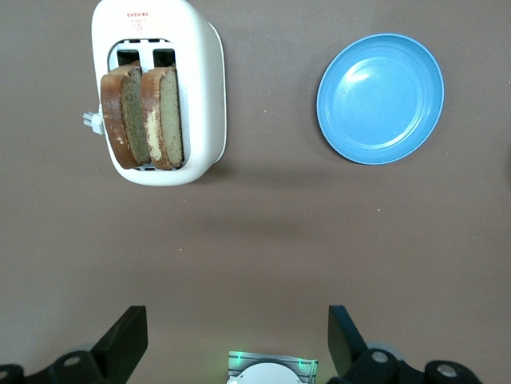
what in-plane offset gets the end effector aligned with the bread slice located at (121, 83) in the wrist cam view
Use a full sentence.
The lateral and vertical move bringing the gripper in line with the bread slice located at (121, 83) is 12.4cm to the left and 15.9cm up.
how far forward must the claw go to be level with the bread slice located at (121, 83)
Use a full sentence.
The forward offset of the bread slice located at (121, 83) from the gripper's fingertips along the tool axis is 15.2cm.
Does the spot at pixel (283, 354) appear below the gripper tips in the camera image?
Yes.
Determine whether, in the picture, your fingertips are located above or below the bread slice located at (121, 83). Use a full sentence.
The fingertips appear below the bread slice located at (121, 83) in the picture.
